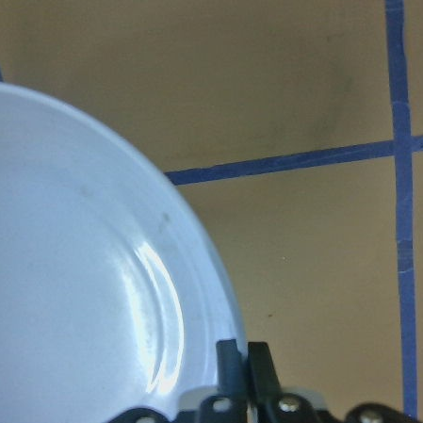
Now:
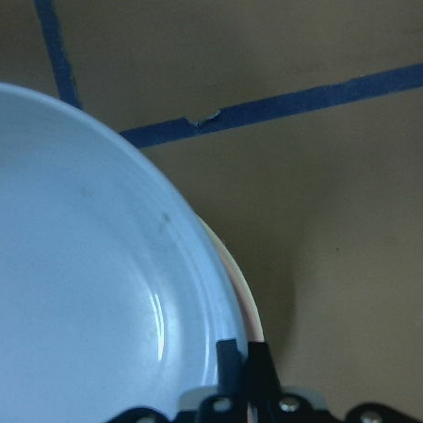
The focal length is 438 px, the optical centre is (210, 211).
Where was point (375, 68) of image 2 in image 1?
[230, 160]
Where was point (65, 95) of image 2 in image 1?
hidden
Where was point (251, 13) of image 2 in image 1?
[146, 116]
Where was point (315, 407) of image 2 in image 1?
on the gripper
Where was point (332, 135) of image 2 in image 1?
[202, 201]
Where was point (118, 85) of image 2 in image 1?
hidden
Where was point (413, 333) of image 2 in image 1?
[258, 332]
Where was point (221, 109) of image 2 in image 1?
hidden
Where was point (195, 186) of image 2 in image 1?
hidden
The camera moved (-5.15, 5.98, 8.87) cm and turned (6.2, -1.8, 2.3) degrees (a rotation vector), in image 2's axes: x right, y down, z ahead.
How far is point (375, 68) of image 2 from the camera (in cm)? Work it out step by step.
Same point in image 1: (230, 160)
Lens distortion: small
Without the rotation = (230, 160) rotated by (-6.2, 1.8, -2.3) degrees = (243, 207)
Shift in y = 207 - 68 = 139 px
Pixels from centre = 207 - 211 = -4 px
Depth = (focal length × move down - pixels from centre × move ahead) / shift = (438 × 5.98 - (-4) × 8.87) / 139 = (2619.24 - (-35.48)) / 139 = 2654.72 / 139 = 19.1 cm
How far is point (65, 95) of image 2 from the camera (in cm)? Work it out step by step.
Same point in image 1: hidden, so can't triangulate
Estimated depth ≈ 21.5 cm
